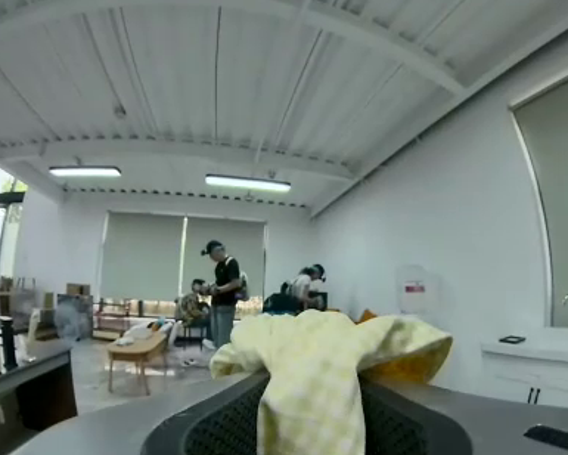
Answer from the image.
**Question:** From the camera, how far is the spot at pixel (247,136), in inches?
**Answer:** The depth is 105.1 in.

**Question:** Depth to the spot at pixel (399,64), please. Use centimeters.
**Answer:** It's about 155.4 cm away.

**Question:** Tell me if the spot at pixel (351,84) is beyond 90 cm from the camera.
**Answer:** yes

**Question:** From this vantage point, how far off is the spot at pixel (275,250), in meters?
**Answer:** Roughly 4.223 m.

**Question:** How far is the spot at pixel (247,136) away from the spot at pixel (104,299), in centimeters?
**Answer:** Looks like 361.0 cm.

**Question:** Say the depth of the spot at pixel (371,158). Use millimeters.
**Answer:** The depth is 2775 mm.

